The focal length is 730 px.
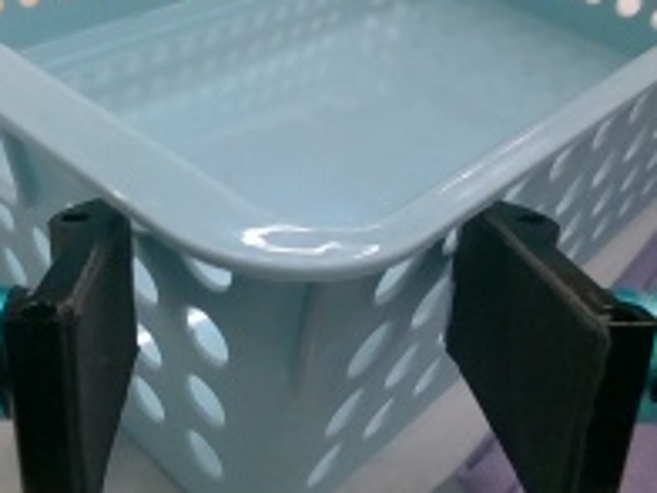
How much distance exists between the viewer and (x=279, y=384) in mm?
92

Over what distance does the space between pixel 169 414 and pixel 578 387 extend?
0.068 meters

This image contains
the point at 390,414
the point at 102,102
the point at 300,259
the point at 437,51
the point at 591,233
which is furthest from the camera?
the point at 437,51

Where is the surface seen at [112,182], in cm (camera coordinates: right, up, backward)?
(-2.5, 0.7, -8.0)

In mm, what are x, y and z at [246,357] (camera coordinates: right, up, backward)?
(-11, -14, -91)

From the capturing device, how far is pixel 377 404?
12.5cm

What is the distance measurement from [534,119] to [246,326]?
8.46 inches

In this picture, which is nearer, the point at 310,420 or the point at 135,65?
the point at 310,420

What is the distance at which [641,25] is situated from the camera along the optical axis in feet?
1.071

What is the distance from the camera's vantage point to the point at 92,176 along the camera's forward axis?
0.266ft

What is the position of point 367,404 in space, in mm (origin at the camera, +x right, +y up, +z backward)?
(6, -25, -119)

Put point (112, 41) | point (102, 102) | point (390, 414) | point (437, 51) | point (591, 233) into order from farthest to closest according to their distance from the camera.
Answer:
point (437, 51) → point (112, 41) → point (102, 102) → point (591, 233) → point (390, 414)

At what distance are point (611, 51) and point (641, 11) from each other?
19 millimetres

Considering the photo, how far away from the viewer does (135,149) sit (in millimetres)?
86

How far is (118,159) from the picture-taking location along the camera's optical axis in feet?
0.275

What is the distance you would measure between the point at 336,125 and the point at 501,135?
0.192ft

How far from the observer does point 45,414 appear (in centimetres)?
7.0

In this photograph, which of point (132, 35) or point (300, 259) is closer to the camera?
point (300, 259)

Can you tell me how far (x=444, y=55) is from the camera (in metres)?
0.307

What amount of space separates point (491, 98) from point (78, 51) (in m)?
0.157

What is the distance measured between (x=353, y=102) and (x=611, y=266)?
0.343 feet

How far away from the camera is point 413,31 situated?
321 mm

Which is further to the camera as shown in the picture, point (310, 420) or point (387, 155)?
point (387, 155)
